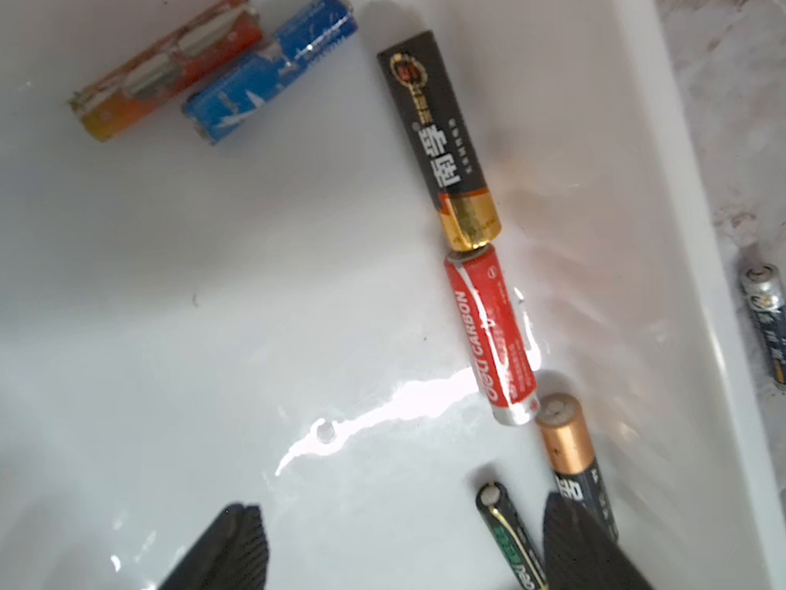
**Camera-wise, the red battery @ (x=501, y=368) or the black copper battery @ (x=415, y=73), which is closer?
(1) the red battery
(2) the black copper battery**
2

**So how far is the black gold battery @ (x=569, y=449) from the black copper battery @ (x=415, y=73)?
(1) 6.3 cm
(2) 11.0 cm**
2

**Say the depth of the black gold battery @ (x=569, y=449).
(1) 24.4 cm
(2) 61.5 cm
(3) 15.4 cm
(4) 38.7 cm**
3

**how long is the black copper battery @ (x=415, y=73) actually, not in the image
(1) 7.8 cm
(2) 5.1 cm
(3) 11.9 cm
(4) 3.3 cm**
2

